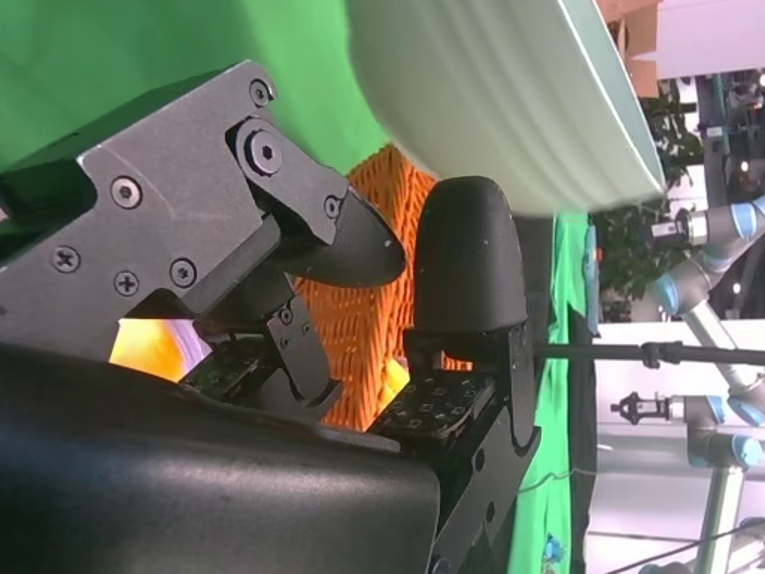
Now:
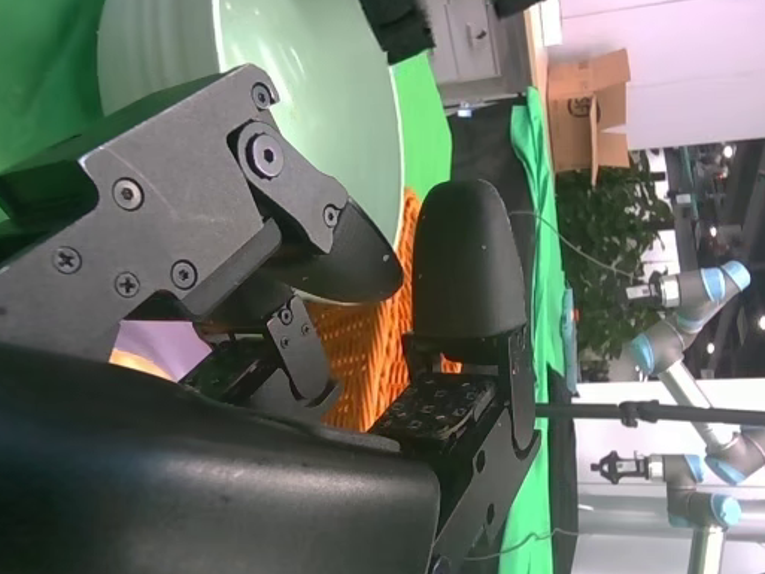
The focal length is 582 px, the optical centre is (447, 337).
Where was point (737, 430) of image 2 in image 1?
[761, 371]
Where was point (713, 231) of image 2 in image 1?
[744, 166]
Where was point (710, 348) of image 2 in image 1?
[736, 287]
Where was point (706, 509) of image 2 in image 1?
[726, 450]
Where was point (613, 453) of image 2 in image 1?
[634, 394]
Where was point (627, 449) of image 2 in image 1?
[648, 390]
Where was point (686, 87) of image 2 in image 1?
[723, 7]
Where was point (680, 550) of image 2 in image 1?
[699, 489]
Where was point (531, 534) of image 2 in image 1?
[549, 474]
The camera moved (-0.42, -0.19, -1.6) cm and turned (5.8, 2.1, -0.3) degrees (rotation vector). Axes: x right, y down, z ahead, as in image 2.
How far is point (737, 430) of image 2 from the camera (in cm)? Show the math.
Match in image 1: (761, 371)
Lens distortion: small
With the camera's turn undone = (761, 371) rotated by (-5.8, -2.1, 0.3) degrees = (737, 431)
Parallax in y = 431 − 430 = 1 px, too small to triangulate
Depth ≈ 154.4 cm
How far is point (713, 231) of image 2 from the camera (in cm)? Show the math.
Match in image 1: (744, 166)
Lens distortion: small
With the camera's turn undone = (744, 166) rotated by (-5.8, -2.1, 0.3) degrees = (712, 232)
Parallax in x = 712 − 713 = -1 px, too small to triangulate
Depth ≈ 539.9 cm
